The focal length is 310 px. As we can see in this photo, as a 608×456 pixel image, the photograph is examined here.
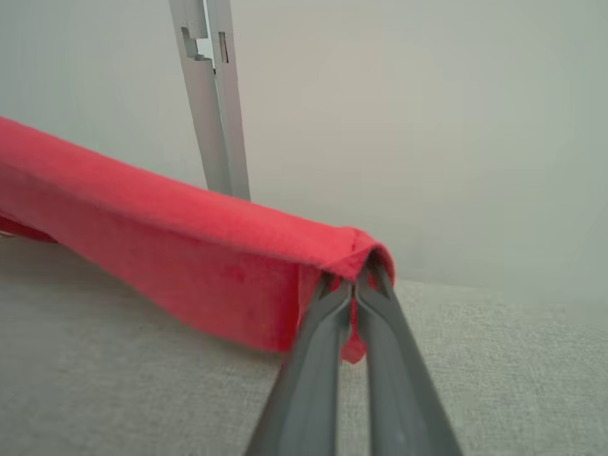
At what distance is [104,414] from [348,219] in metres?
0.409

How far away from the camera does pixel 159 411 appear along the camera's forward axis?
17.1cm

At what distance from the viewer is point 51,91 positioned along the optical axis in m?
0.507

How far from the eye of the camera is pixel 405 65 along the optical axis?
1.233 ft

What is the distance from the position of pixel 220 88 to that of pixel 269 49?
0.090 metres

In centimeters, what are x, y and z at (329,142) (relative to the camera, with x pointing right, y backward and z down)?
(3.8, -45.4, -12.5)

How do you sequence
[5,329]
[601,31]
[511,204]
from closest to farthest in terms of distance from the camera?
[5,329] < [601,31] < [511,204]

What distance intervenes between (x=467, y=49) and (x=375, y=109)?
0.424 feet

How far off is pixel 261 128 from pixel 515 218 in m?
0.416

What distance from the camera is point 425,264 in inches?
21.43

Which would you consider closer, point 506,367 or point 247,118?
point 506,367

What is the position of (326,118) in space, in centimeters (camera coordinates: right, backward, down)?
(3.3, -43.4, -15.4)

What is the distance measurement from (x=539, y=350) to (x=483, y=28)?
1.151 feet

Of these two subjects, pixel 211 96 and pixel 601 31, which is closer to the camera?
pixel 601 31

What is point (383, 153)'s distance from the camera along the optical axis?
0.445 metres

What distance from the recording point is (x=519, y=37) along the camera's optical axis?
33.1 cm

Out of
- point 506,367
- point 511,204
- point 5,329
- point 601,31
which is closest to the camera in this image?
point 506,367

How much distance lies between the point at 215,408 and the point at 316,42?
1.299 feet

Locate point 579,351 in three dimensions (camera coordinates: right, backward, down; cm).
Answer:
(19.8, -19.9, 9.0)

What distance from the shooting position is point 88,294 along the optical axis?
0.812ft

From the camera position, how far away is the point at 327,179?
1.603ft

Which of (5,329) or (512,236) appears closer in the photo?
(5,329)

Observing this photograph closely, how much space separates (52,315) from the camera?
22.7 centimetres
